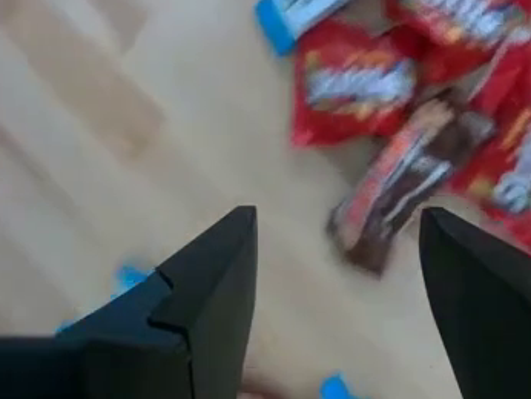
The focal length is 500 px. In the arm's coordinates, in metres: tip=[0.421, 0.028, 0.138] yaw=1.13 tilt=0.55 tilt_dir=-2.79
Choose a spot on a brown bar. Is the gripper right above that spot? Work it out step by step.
Brown bar: pixel (407, 192)
Where the gripper would land: (441, 196)
Offset right in the picture ≈ -0.015 m
Offset up in the picture ≈ 0.001 m
Picture right, in the arm's axes = (cos(yaw), sin(yaw)) = (cos(1.13), sin(1.13)) = (0.427, 0.904)
Picture up, in the arm's axes = (-sin(yaw), cos(yaw)) = (-0.904, 0.427)
Move = offset right · picture right + offset up · picture up = -0.015 · (0.427, 0.904) + 0.001 · (-0.904, 0.427) = (-0.007, -0.013) m
New position = tip + move = (0.421, 0.028) + (-0.007, -0.013) = (0.414, 0.015) m
Length of the move = √((-0.007)² + (-0.013)²) = 0.015 m
Lined up (within 0.02 m)? 0.015 < 0.02, so yes
